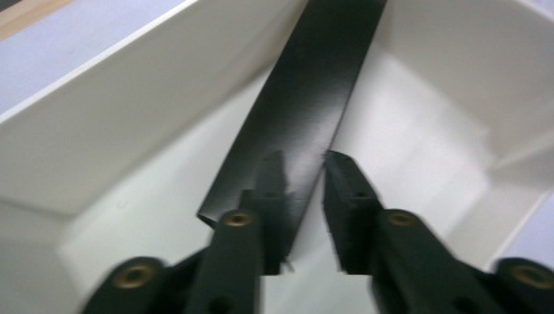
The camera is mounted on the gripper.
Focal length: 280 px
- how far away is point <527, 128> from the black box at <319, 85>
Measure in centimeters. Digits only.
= 12.9
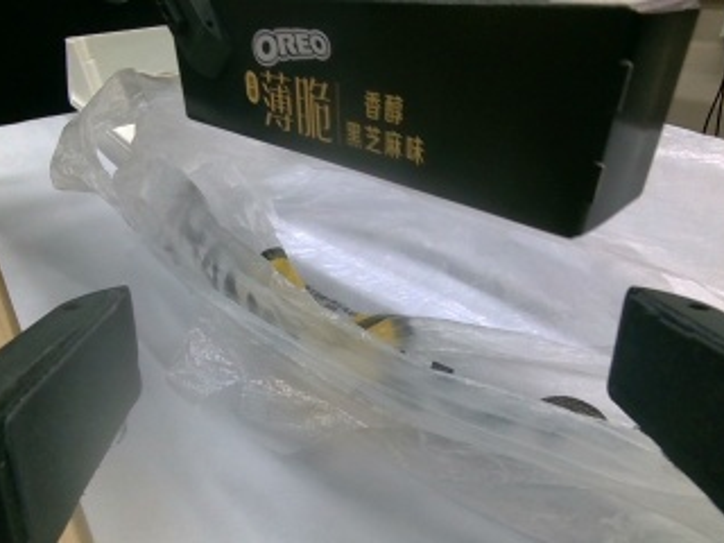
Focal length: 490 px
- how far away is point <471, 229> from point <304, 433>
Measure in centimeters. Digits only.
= 16.9
